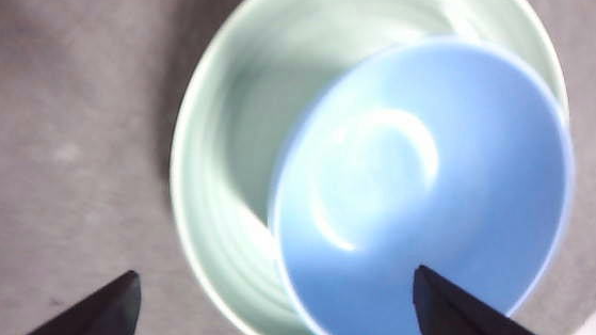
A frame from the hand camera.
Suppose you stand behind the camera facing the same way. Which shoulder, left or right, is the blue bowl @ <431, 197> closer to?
Right
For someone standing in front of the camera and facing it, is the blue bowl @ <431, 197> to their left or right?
Left
